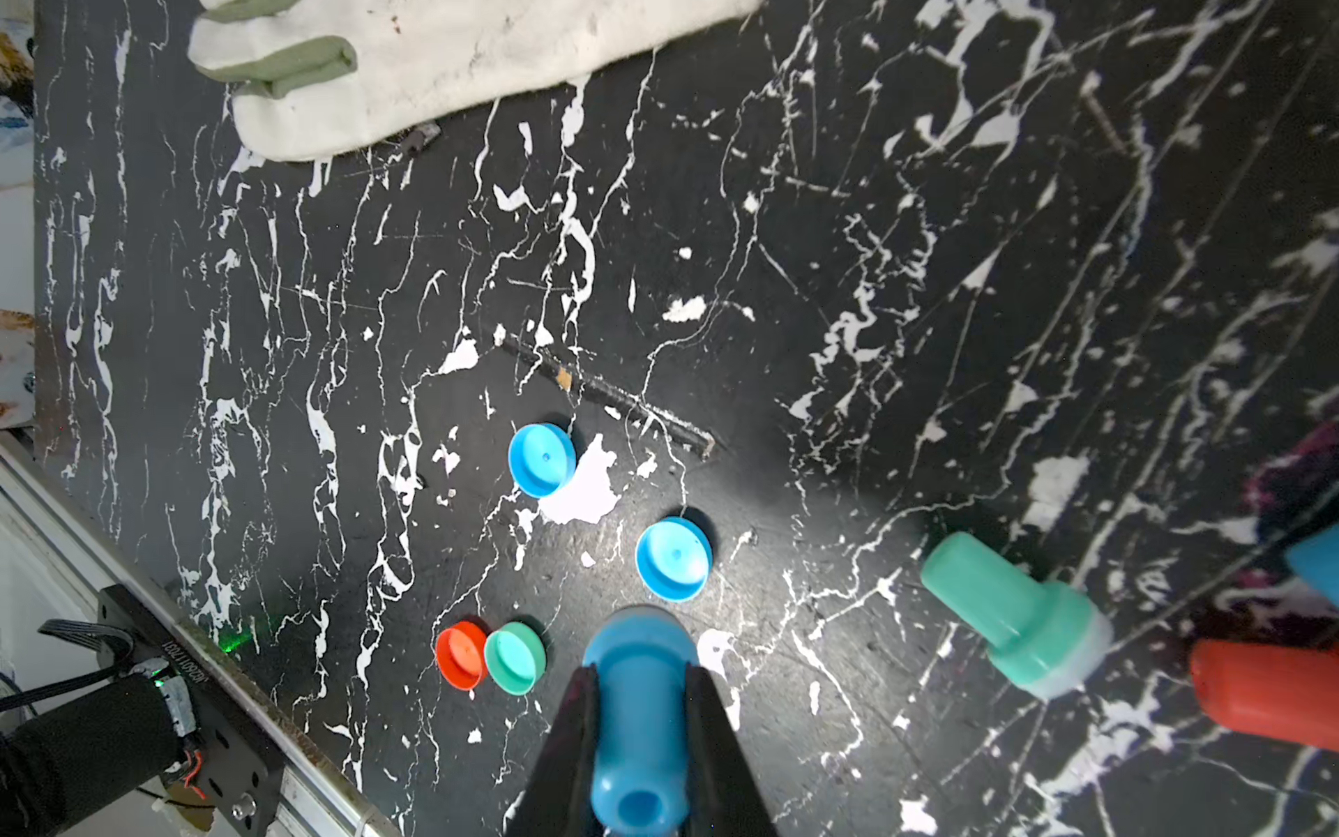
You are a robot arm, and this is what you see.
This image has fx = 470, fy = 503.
Between the blue stamp located at (637, 731) and the marble table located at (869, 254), the greater distance from the camera belongs to the marble table.
A gripper closing on the blue cap located at (674, 559) needs an opening of about 2.7 cm.
The actual distance between the red cap located at (461, 655) and the teal stamp located at (1022, 615) is close to 20.9 cm.
To fit around the green cap located at (515, 657), the fingers should spread 2.7 cm.
In this image, the depth of the teal stamp located at (1022, 615) is roughly 11.1 cm.
